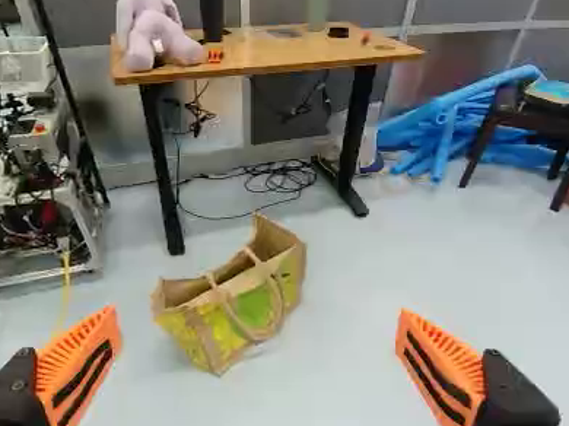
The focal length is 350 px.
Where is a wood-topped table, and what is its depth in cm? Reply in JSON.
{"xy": [302, 60], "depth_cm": 111.5}
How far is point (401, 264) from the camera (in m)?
1.41
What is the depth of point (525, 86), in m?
1.65
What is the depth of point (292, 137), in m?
1.97
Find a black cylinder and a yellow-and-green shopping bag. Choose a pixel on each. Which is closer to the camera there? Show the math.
Black cylinder: pixel (212, 12), depth ≈ 120.9 cm
Yellow-and-green shopping bag: pixel (216, 327), depth ≈ 100.1 cm
Depths: 100.1 < 120.9
Answer: yellow-and-green shopping bag
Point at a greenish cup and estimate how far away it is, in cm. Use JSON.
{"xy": [317, 2], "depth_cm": 142.2}
